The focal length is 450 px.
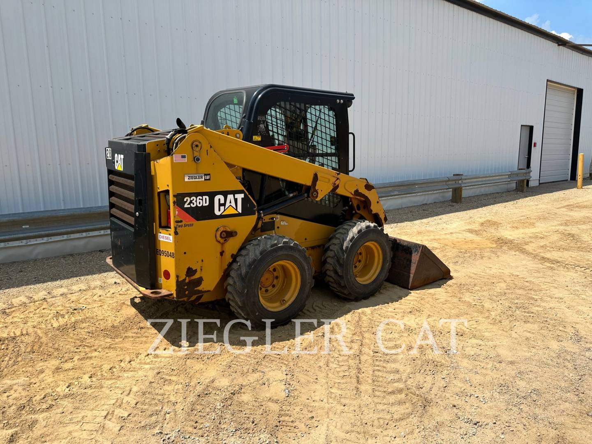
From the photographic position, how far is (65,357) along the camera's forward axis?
394cm

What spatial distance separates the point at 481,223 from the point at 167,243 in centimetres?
839

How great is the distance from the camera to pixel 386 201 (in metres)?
11.9

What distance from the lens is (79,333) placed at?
4410mm

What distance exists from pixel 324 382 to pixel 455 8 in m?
13.6

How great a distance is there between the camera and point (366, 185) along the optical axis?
561 centimetres

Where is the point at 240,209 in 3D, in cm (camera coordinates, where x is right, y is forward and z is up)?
(-53, 427, 12)

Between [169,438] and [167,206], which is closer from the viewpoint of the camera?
[169,438]

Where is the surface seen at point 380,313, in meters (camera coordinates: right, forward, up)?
(0.94, 4.95, -1.01)

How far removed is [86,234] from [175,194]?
4.07 meters

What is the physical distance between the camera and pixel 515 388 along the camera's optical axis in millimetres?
3562

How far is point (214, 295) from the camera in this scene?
431 cm

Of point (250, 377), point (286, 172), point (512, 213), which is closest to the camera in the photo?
point (250, 377)

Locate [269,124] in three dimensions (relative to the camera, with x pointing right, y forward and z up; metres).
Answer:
(-0.28, 4.79, 1.04)

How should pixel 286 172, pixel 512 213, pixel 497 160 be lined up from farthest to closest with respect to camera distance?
pixel 497 160 > pixel 512 213 > pixel 286 172

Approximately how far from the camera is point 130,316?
189 inches

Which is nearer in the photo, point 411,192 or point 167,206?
point 167,206

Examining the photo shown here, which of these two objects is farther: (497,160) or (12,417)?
(497,160)

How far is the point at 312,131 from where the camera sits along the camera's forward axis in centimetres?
521

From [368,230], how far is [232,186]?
1.82 meters

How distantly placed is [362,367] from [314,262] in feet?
5.81

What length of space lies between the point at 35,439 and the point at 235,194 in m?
2.40

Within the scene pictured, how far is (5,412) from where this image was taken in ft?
10.3
